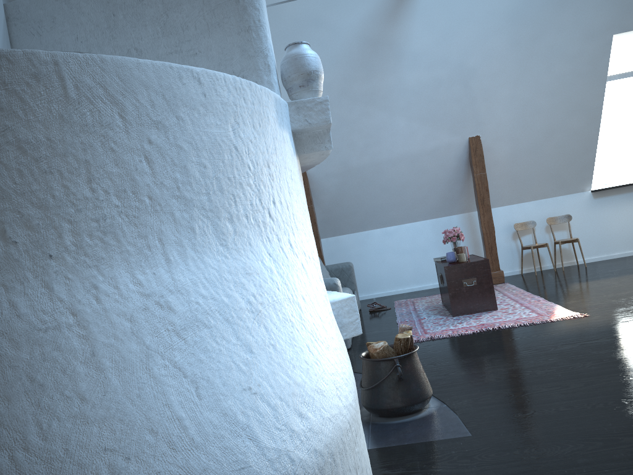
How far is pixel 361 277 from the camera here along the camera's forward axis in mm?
7766

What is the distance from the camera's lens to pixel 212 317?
1555 mm

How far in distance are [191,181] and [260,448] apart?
32.6 inches

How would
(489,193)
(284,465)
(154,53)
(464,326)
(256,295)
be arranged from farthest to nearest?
(489,193) > (464,326) > (154,53) > (256,295) > (284,465)

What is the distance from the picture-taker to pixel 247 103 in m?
2.00

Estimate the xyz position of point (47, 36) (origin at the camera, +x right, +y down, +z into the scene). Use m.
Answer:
(-1.24, -0.93, 2.54)

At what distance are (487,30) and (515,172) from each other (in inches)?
78.5

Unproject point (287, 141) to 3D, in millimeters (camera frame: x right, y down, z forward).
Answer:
(-124, -406, 2316)

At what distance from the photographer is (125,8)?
98.2 inches

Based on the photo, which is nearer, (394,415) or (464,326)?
(394,415)

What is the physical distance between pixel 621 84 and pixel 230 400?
45.3 feet

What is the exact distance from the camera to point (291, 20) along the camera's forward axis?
580 cm

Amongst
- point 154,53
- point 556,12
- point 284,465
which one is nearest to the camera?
point 284,465

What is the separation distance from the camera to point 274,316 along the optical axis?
174cm

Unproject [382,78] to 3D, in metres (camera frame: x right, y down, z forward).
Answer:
(0.76, -1.81, 6.25)

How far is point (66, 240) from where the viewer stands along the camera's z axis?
1442mm

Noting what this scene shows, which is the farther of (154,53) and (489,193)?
(489,193)

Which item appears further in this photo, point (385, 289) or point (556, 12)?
point (385, 289)

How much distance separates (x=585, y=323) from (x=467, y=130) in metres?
3.31

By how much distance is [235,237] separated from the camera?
1.81 m

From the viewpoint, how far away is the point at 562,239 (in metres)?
7.44

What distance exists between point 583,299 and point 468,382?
241cm

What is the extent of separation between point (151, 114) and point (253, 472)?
3.42 feet
